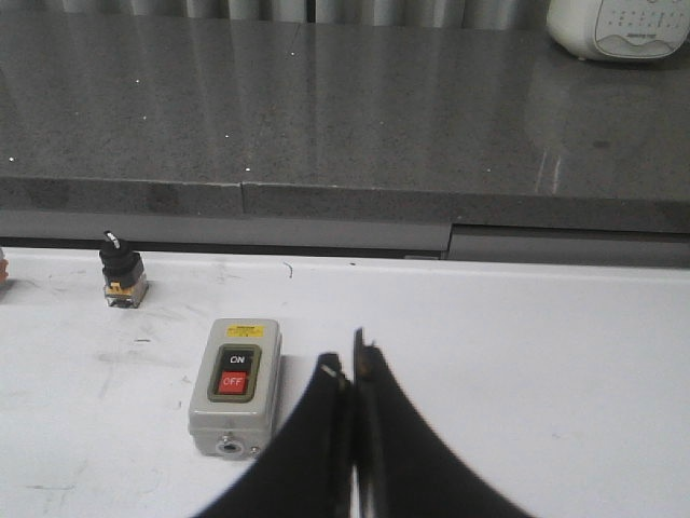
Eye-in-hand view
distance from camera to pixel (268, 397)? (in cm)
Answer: 39.2 centimetres
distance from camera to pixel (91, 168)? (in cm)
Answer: 55.5 centimetres
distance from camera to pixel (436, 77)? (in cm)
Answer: 80.9 centimetres
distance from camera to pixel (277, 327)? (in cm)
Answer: 44.3 centimetres
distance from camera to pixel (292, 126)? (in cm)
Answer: 65.5 centimetres
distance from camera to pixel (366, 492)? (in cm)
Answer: 8.1 centimetres
